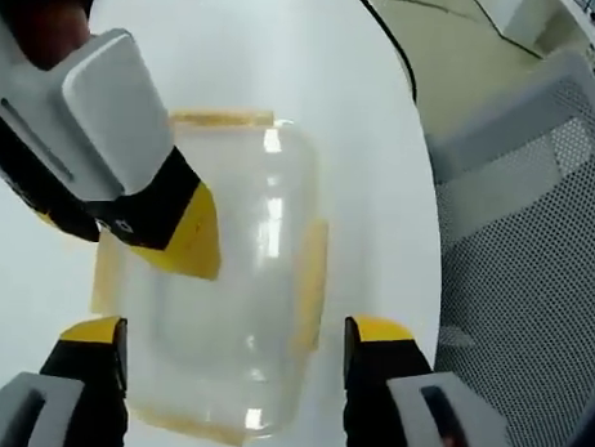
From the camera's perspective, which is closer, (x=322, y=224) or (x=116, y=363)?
(x=116, y=363)

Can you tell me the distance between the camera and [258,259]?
19.8 centimetres

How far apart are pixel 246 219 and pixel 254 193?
2.1 centimetres

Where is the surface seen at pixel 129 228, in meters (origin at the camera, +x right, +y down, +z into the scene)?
(-0.044, 0.002, 0.063)

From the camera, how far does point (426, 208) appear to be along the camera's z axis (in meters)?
0.211

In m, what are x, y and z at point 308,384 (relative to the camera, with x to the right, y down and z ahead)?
(0.013, 0.122, 0.182)

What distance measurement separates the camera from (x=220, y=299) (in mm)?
191

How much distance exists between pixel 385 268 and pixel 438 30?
180.9 cm

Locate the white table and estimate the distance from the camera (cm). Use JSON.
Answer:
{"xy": [268, 23], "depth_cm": 24.3}

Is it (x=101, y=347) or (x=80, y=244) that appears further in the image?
(x=80, y=244)

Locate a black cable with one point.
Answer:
(365,1)

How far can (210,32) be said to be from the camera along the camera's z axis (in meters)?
0.238

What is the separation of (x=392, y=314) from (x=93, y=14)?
574 mm

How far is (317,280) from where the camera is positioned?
0.647 ft

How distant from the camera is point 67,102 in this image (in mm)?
29

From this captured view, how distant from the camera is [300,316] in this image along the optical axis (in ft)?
0.630

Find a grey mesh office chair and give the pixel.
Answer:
(532, 255)

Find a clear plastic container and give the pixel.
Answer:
[242,281]

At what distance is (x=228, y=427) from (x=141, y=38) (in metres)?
0.424

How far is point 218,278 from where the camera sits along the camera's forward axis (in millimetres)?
193

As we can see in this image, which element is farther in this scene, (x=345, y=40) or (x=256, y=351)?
(x=345, y=40)
